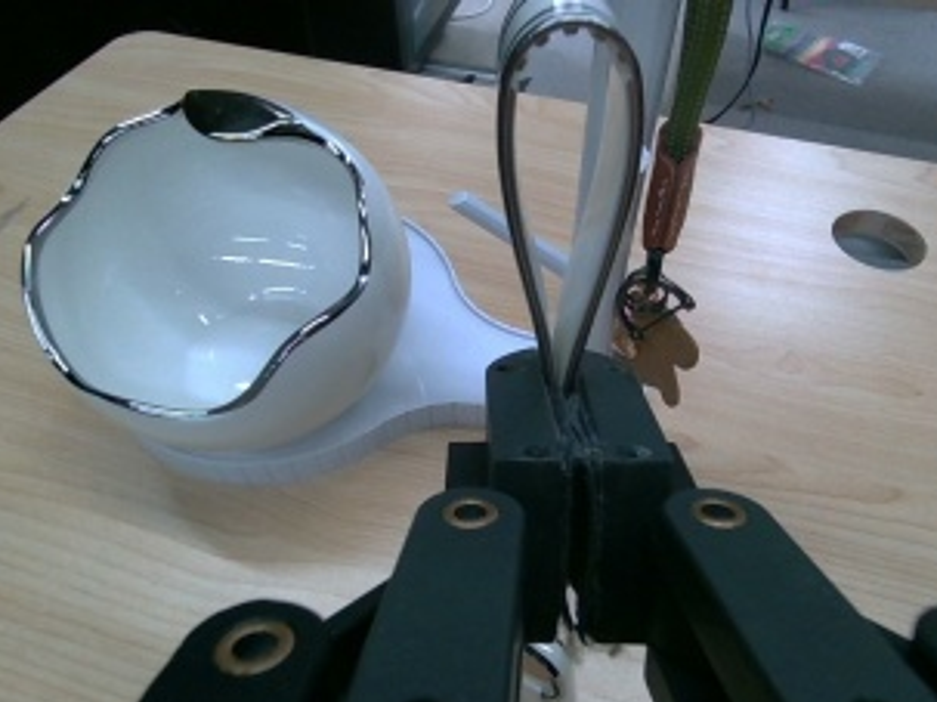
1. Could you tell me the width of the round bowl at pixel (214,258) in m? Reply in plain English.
Width-wise, the round bowl at pixel (214,258) comes in at 0.136 meters.
